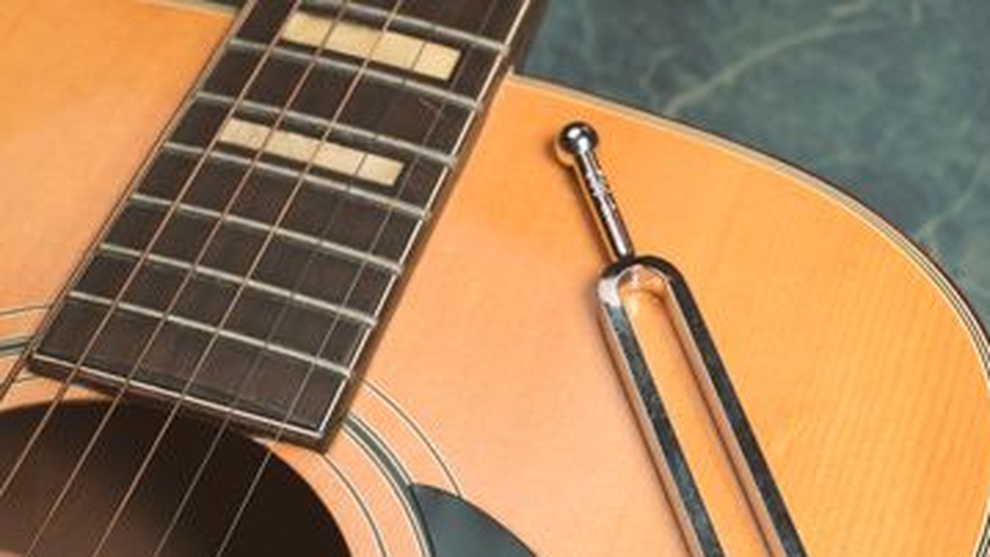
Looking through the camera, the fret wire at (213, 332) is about 0.487 m away.
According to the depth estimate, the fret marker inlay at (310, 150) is 0.507 m from the camera.
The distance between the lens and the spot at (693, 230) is 0.508 m.
